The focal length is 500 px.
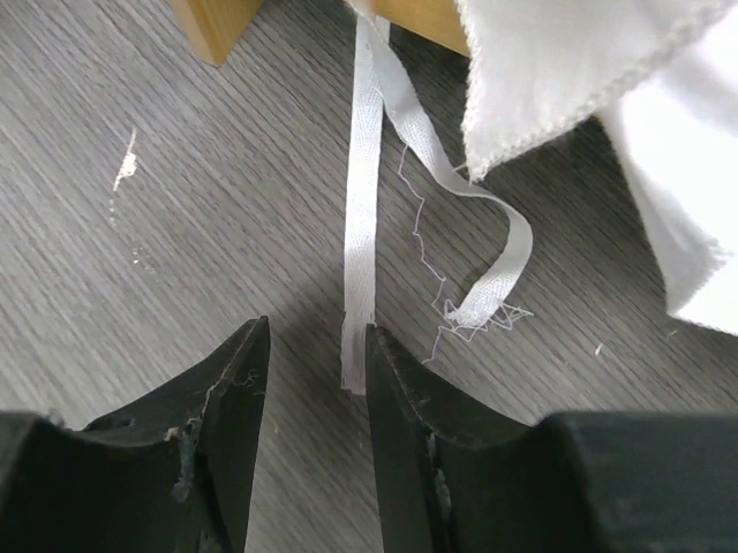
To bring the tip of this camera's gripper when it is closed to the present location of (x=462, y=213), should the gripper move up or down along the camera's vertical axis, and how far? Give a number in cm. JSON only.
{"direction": "up", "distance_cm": 3.8}

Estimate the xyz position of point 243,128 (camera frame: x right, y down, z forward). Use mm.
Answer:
(-45, -52, 173)

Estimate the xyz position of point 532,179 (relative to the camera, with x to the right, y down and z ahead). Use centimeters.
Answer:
(5.4, -3.2, 17.1)

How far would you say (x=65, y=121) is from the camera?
6.78 inches

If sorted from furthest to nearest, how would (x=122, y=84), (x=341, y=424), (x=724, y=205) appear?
(x=122, y=84)
(x=341, y=424)
(x=724, y=205)

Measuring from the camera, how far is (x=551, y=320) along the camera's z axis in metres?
0.16

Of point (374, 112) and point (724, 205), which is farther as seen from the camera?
point (374, 112)

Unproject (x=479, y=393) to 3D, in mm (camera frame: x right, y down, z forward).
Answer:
(34, 36, 157)

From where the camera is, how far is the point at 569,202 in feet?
0.56

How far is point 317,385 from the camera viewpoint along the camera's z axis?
0.16 m

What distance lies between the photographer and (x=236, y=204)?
0.550 ft

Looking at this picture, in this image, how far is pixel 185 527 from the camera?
64 mm

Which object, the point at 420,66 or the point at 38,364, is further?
the point at 420,66

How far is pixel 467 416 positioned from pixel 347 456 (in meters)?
0.08

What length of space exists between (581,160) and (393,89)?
0.221 feet

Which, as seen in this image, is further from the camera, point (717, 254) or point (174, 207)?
point (174, 207)

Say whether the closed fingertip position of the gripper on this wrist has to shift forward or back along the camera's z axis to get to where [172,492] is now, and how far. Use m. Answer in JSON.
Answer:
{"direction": "back", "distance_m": 0.092}

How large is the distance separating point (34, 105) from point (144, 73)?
0.04 m

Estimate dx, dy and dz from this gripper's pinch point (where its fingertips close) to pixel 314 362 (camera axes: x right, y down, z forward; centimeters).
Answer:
(-0.1, 1.0, 1.0)

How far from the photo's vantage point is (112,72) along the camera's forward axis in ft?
0.58

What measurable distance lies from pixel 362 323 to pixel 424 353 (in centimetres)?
2.2

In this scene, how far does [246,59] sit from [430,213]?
0.09 metres

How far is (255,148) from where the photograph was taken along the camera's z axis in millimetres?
172

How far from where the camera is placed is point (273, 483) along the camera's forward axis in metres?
0.15

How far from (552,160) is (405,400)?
118mm

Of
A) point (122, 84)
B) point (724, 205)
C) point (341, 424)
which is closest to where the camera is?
point (724, 205)

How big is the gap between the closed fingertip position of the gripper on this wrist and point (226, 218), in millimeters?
53
